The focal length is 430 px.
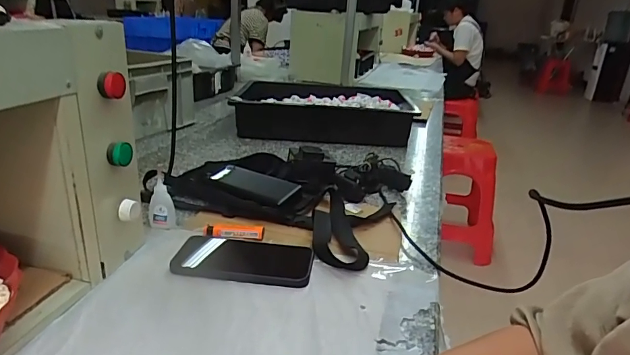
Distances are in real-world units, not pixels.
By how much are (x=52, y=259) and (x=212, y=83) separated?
1.102 m

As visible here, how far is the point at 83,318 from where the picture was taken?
441 millimetres

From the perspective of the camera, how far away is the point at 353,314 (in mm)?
457

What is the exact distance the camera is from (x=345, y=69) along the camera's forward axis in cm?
185.4

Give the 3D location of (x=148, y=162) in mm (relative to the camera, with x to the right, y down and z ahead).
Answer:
(-334, -29, 874)

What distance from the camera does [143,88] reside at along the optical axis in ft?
3.218

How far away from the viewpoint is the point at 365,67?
6.726ft

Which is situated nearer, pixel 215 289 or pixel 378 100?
pixel 215 289

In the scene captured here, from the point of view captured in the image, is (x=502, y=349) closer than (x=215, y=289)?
Yes

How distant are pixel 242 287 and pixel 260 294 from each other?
0.93 inches

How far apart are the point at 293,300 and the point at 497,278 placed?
5.496ft

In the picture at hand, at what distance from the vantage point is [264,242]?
0.577m

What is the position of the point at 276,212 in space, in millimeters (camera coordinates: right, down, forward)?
(-57, 52, 647)

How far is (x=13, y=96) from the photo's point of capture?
1.293ft

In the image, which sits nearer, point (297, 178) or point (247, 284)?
point (247, 284)

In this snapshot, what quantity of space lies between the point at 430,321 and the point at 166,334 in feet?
0.894

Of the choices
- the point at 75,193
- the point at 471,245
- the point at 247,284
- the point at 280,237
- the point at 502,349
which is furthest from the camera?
the point at 471,245

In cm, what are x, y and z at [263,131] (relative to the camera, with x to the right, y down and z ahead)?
(-12.4, -10.9, 104.0)

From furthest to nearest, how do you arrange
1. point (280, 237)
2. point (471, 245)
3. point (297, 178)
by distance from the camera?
point (471, 245)
point (297, 178)
point (280, 237)

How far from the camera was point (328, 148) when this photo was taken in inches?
41.36

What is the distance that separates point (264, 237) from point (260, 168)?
0.193 meters

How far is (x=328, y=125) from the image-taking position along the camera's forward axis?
1.029 metres

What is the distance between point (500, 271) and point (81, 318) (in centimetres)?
184.1
